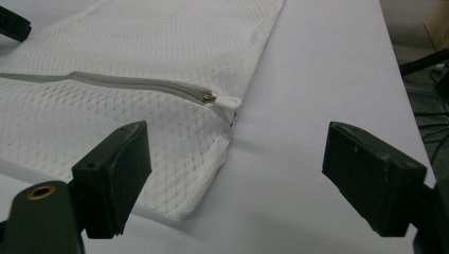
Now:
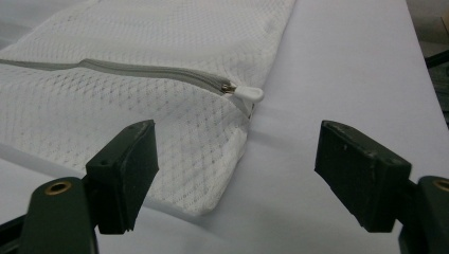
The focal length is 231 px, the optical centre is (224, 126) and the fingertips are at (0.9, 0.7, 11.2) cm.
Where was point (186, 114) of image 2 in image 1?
[169, 124]
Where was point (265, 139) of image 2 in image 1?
[247, 145]
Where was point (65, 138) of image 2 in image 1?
[52, 148]
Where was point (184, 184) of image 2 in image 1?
[166, 190]
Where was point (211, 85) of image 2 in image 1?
[192, 95]
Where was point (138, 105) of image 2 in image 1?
[123, 115]
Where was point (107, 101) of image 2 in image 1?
[93, 112]
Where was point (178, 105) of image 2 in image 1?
[161, 115]
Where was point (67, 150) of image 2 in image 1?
[54, 159]
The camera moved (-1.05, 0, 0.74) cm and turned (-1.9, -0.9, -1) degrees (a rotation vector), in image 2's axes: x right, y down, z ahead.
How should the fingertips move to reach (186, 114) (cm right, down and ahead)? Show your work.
Match in image 1: (169, 124)
Lens distortion: small
Without the rotation = (169, 124) rotated by (1.9, 0.9, 1) degrees = (173, 115)
Disparity in x = 173 - 186 = -13 px
Pixels from centre = 173 - 224 = -51 px
Depth = (focal length × move right - pixels from centre × move ahead) / disparity = (231 × (-1.05) - (-51) × 0.74) / (-13) = (-242.55 - (-37.74)) / (-13) = -204.81 / (-13) = 15.8 cm
Right of the camera = (x - centre x) × depth / focal length = (186 - 224) × 15.8 / 231 = -2.6 cm
Down from the camera = (y - centre y) × depth / focal length = (114 - 126) × 15.8 / 231 = -0.8 cm
From the fingertips = (right, down, depth) - fingertips = (-2.6, -0.8, 15.8) - (0.9, 0.7, 11.2) = (-3.5, -1.5, 4.6) cm
Would the fingertips close on that exact spot? no
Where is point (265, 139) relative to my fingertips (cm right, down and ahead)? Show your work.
Match in image 1: (247, 145)
Lens distortion: small
Without the rotation = (247, 145) rotated by (1.9, 0.9, 1) degrees = (250, 138)
Disparity in x = 250 - 265 = -15 px
Pixels from centre = 250 - 224 = 26 px
Depth = (focal length × move right - pixels from centre × move ahead) / disparity = (231 × (-1.05) - 26 × 0.74) / (-15) = (-242.55 - 19.24) / (-15) = -261.79 / (-15) = 17.5 cm
Right of the camera = (x - centre x) × depth / focal length = (265 - 224) × 17.5 / 231 = 3.1 cm
Down from the camera = (y - centre y) × depth / focal length = (139 - 126) × 17.5 / 231 = 1.0 cm
From the fingertips = (right, down, depth) - fingertips = (3.1, 1.0, 17.5) - (0.9, 0.7, 11.2) = (2.2, 0.3, 6.3) cm
Would the fingertips close on that exact spot? no
